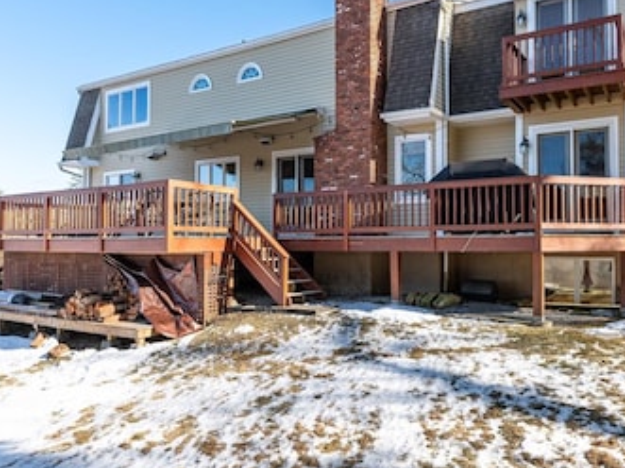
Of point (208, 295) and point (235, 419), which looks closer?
point (235, 419)

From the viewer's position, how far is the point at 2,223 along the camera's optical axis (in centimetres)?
1358

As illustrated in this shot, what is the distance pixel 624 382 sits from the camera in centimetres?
457

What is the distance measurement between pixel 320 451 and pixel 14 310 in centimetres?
994

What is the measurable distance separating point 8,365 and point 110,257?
251 centimetres

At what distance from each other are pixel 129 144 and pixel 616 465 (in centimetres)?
1525

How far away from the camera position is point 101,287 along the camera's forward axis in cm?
1144

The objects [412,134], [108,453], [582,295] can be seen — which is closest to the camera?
[108,453]

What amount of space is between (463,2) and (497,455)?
1148cm

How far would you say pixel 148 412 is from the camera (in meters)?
6.08

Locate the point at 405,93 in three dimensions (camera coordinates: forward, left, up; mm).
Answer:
(11248, -2368, 3472)

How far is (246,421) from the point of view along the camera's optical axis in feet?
17.1

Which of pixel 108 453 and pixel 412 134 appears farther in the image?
pixel 412 134

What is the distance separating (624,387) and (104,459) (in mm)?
5347

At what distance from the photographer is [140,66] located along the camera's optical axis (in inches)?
703

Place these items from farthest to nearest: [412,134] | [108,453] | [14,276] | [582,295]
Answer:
[14,276], [412,134], [582,295], [108,453]

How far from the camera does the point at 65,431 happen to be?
241 inches

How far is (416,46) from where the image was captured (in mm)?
11404

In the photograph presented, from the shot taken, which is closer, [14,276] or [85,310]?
[85,310]

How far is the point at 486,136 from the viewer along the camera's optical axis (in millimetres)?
11169

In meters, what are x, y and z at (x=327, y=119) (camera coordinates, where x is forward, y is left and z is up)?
(12.68, -0.57, 3.06)

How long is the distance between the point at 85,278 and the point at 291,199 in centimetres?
488

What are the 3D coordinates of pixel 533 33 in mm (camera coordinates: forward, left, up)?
(9099, -4711, 4303)
